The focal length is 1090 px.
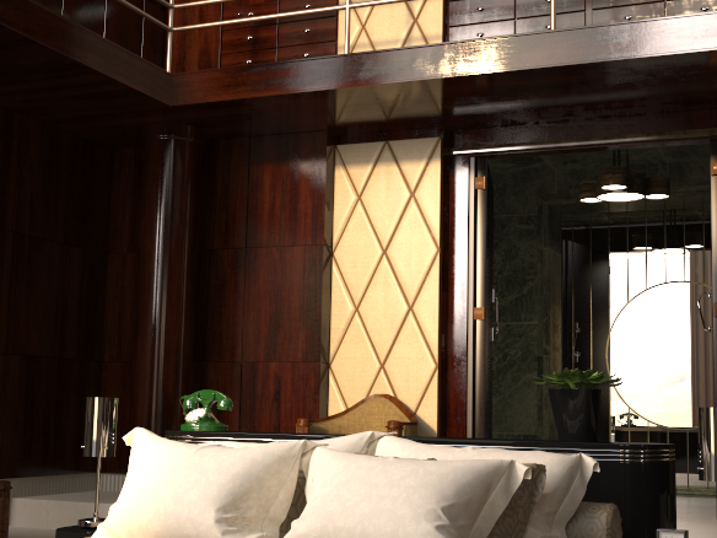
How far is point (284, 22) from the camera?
6.12 m

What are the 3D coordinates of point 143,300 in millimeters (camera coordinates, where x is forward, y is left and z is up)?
(5605, 1103, -161)

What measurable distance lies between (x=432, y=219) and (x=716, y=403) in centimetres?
164

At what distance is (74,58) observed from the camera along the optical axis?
469cm

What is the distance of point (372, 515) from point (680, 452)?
4.90m

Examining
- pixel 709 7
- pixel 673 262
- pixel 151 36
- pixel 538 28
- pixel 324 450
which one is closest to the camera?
pixel 324 450

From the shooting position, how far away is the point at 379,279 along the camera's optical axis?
5.61 metres

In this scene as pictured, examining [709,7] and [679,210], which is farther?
[679,210]

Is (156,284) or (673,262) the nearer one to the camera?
(156,284)

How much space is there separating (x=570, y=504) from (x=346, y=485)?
0.61 metres

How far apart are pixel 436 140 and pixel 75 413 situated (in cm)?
242

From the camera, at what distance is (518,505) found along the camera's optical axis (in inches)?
97.4

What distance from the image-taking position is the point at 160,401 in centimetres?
551

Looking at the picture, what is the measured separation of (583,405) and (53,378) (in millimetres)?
3541

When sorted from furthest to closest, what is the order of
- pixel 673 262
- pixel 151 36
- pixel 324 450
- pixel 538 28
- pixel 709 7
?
pixel 673 262, pixel 151 36, pixel 538 28, pixel 709 7, pixel 324 450

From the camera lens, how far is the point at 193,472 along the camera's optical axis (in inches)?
100

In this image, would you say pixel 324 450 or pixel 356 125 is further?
pixel 356 125

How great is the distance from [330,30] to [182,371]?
2.02 m

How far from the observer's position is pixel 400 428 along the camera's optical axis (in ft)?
16.4

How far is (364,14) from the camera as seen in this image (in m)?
5.85

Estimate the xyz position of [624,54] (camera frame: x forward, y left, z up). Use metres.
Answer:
(4.50, -1.10, 0.89)

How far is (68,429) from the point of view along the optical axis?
19.1 ft

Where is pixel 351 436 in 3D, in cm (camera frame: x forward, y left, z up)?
(296, 2, -46)
